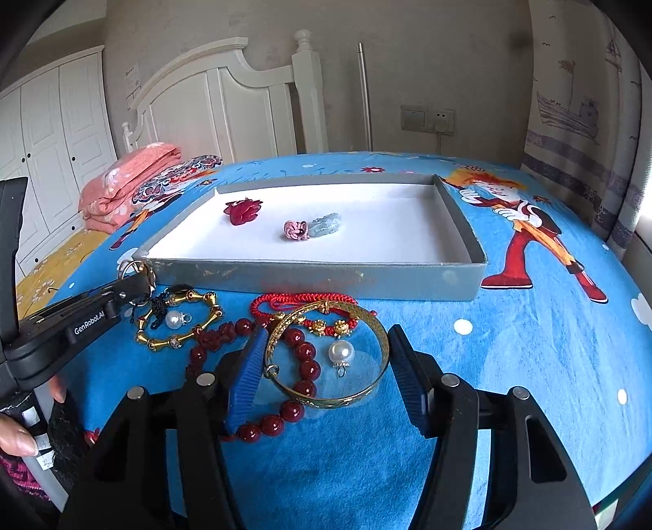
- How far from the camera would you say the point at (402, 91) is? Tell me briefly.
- I'd say 63.5 centimetres.
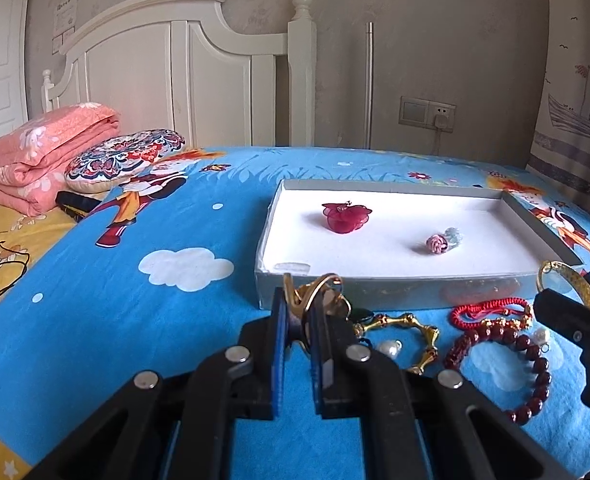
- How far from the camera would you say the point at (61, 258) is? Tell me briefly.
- I'd say 24.8 centimetres.
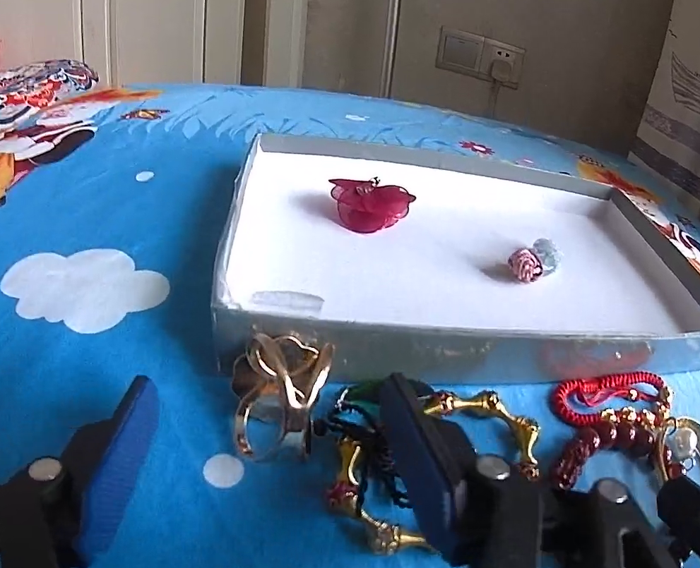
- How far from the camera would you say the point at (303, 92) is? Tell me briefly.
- I'd say 47.8 centimetres.
